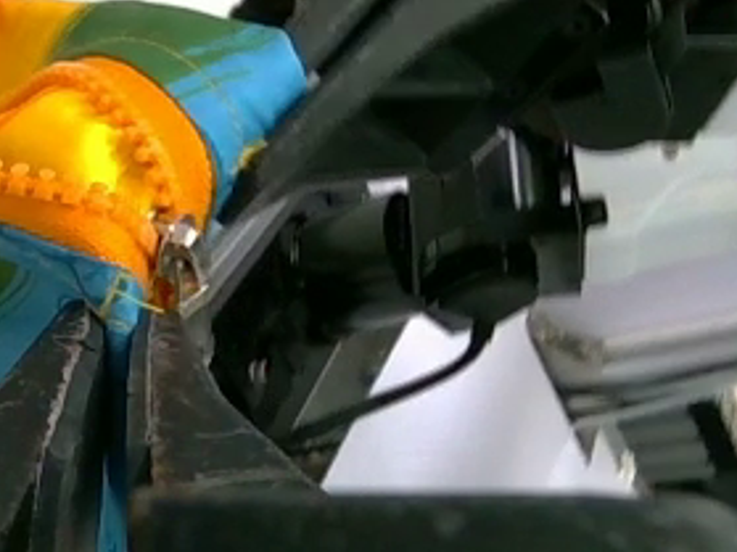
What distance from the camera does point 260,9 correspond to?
218 millimetres

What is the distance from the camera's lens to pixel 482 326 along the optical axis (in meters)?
0.478

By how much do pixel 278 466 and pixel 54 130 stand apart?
7.0 centimetres

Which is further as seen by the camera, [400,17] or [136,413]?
[400,17]

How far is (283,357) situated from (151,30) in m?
0.343

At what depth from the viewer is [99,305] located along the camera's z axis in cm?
13.6

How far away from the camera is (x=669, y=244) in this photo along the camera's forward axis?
443 millimetres

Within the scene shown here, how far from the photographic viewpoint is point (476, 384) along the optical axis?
2.336 ft

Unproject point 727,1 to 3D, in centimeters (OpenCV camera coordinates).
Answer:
(10.0, -7.8, 31.2)

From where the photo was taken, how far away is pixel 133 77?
0.148 meters

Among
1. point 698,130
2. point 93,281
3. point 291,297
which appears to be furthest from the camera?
point 291,297

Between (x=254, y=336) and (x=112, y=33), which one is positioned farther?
(x=254, y=336)

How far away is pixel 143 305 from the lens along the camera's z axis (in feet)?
0.448

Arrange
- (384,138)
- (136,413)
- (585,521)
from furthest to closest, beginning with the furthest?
1. (384,138)
2. (136,413)
3. (585,521)

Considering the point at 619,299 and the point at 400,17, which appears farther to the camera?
the point at 619,299

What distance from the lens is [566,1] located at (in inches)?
8.16

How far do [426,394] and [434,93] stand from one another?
1.461ft

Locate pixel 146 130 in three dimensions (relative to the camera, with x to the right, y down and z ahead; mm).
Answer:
(-31, -20, 142)

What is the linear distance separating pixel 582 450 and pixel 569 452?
1.19 inches

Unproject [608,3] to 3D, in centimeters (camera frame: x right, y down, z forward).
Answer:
(4.9, -5.7, 22.6)

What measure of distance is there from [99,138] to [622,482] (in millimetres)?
842

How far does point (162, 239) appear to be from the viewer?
0.462 ft
